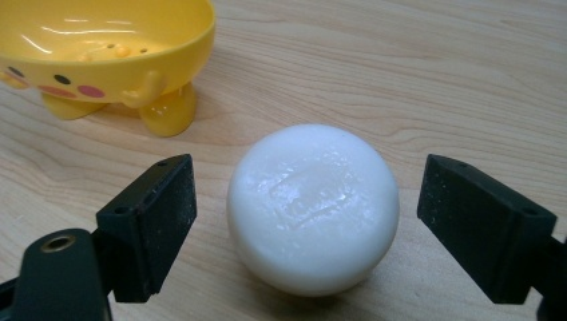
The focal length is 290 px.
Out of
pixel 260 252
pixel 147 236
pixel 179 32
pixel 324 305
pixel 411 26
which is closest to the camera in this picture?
pixel 147 236

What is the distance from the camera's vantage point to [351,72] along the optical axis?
0.190 metres

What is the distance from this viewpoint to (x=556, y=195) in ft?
0.474

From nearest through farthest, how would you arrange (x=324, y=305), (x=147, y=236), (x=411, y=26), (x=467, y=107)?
(x=147, y=236) → (x=324, y=305) → (x=467, y=107) → (x=411, y=26)

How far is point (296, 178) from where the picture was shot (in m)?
0.106

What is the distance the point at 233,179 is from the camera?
0.356ft

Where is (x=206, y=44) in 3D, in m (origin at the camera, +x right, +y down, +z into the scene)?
(-0.033, -0.051, 0.127)

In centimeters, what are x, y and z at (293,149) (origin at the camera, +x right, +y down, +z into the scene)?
(0.4, -0.4, 11.3)

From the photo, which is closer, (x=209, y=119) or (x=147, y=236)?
(x=147, y=236)

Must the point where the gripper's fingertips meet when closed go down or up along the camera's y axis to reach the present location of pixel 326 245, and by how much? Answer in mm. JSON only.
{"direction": "down", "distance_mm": 21}

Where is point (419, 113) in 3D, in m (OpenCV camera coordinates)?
(0.081, -0.028, 0.172)

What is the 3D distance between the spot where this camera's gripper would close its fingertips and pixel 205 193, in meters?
0.057

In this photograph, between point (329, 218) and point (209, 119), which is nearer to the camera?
point (329, 218)

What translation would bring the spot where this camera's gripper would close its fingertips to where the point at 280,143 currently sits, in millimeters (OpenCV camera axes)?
(-10, -13, 2)

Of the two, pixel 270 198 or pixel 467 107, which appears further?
pixel 467 107

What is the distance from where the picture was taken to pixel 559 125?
16.8 centimetres

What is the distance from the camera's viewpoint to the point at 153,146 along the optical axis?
158mm

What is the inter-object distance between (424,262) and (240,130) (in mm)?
113

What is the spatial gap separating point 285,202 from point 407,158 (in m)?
0.086

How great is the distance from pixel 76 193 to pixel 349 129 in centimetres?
14.6

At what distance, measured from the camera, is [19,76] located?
4.75 inches

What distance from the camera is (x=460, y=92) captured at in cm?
18.1

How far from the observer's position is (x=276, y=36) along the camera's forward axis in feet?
0.687

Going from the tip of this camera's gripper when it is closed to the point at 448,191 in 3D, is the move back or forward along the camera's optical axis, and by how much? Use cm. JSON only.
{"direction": "back", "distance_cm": 3.0}

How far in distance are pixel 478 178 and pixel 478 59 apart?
16.5 cm
